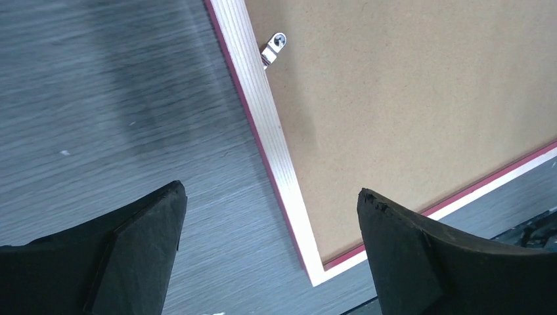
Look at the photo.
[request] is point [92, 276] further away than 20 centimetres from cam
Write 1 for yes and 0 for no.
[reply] 0
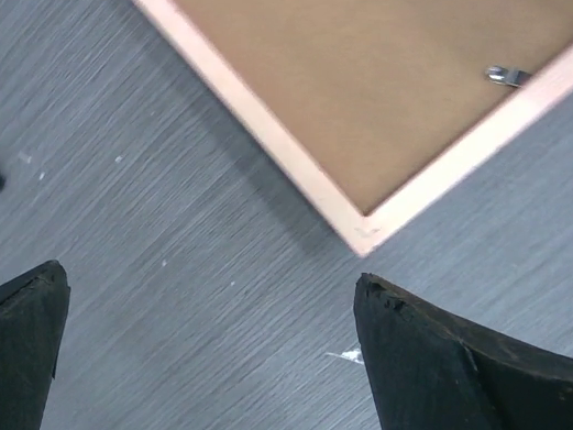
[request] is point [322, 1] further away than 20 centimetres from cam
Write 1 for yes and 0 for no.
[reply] 1
